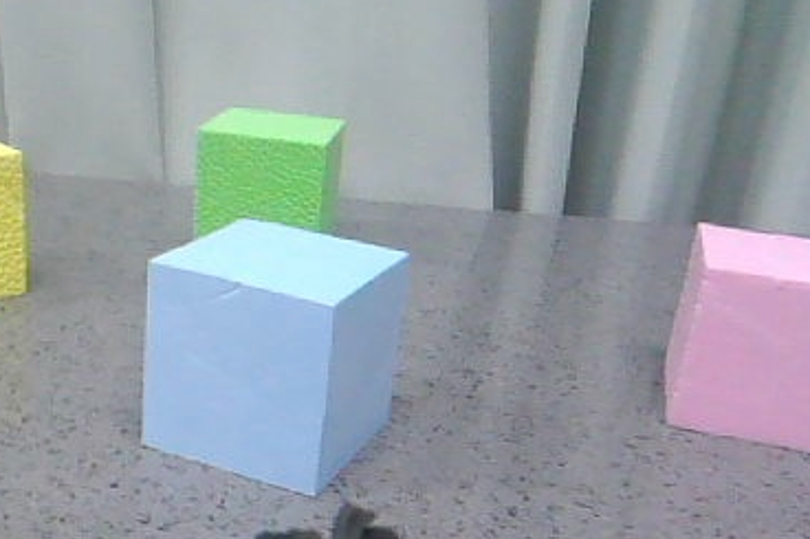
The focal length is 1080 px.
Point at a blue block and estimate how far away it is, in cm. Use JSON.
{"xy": [274, 320], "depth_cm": 30.0}
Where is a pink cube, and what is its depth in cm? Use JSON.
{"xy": [789, 322], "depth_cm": 35.7}
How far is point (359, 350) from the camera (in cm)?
31.7
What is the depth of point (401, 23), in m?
0.604
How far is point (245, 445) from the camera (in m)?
0.318
